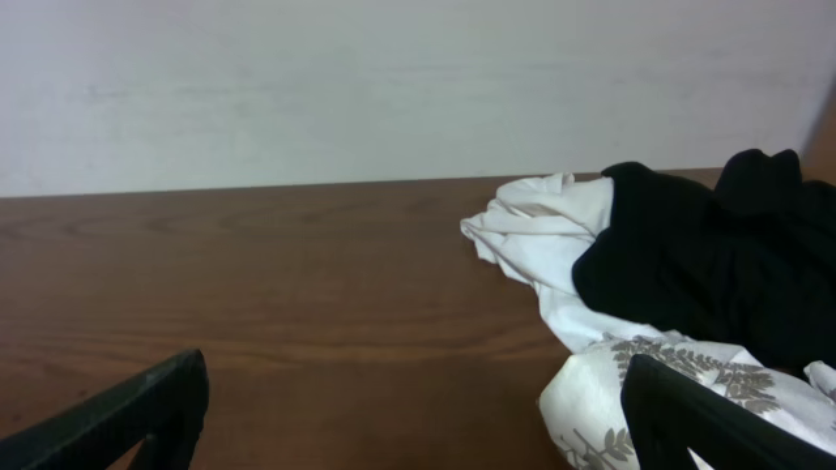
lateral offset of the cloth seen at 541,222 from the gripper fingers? That's 11.3 cm to the right.
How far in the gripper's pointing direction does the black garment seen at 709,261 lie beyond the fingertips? 21.3 cm more.
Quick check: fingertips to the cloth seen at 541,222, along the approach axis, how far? Still 28.0 cm.
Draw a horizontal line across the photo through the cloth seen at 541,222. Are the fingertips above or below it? The fingertips appear below the cloth seen at 541,222 in the photo.
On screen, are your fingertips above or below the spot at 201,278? In the photo, the fingertips are below the spot at 201,278.
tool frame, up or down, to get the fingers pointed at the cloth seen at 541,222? In the tool frame, the vertical direction toward the cloth seen at 541,222 is down.
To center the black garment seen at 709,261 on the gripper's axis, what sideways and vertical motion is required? Move 22.4 cm to the right and 8.2 cm down.
